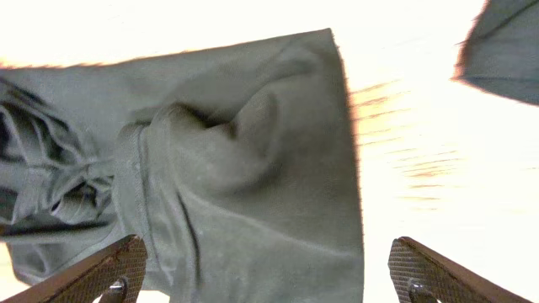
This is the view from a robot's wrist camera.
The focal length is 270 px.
How much farther forward along the gripper's axis is the cloth located at 184,148 than the fingertips? Answer in millimeters. -> 106 millimeters
Does the cloth located at 184,148 lie left or right of the jaws? -> Left
